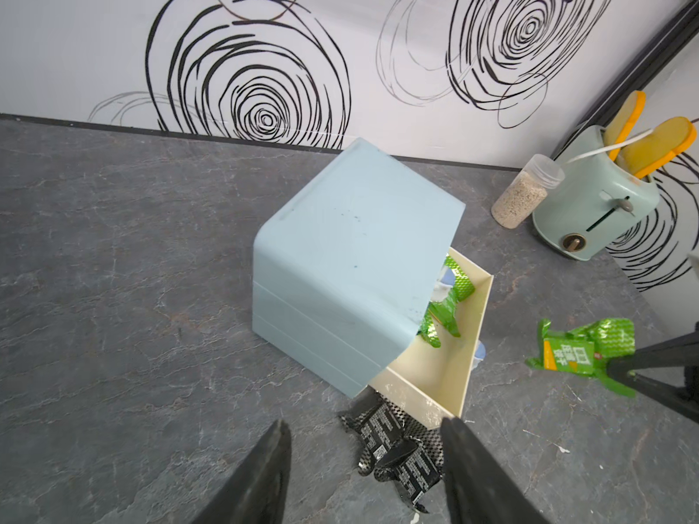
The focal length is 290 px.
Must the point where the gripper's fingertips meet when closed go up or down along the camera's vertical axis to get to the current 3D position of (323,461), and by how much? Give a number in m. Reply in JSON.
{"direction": "down", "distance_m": 0.131}

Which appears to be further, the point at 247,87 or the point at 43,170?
the point at 247,87

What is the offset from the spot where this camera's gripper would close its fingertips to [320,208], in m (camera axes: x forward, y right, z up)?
(0.141, -0.028, 0.091)

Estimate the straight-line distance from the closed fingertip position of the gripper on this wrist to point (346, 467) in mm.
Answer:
239

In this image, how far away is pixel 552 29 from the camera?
53.8 centimetres

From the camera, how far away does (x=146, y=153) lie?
0.437 m

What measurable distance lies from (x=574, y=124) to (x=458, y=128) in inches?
14.05

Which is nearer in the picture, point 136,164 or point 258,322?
point 258,322

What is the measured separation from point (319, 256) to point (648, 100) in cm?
85.3

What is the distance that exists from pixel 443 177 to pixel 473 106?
16.2 centimetres

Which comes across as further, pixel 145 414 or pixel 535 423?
pixel 535 423

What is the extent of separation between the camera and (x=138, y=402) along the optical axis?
0.278 m

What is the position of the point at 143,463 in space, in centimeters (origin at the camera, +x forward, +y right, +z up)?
(25.6, -17.2, -15.9)

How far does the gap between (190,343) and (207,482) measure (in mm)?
121

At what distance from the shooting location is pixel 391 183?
0.907 ft

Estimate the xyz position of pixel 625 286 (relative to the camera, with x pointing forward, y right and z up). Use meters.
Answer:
(0.580, 0.580, -0.047)

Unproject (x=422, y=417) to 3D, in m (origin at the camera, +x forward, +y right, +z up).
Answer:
(0.264, 0.067, -0.133)

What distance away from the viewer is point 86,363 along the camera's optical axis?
28.5 centimetres

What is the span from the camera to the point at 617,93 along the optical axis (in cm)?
63.6

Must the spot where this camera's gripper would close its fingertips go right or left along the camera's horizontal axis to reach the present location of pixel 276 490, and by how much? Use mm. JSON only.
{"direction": "left", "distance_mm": 25}

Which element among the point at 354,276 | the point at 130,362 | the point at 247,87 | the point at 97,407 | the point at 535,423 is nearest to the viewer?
the point at 354,276

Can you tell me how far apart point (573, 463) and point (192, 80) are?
72.3 centimetres

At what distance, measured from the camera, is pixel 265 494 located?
0.072 m

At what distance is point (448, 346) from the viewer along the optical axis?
320mm

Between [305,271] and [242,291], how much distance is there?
0.184 m

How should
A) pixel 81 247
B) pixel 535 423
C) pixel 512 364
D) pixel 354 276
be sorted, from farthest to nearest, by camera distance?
pixel 512 364 → pixel 535 423 → pixel 81 247 → pixel 354 276

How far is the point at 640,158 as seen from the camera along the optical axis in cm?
48.9
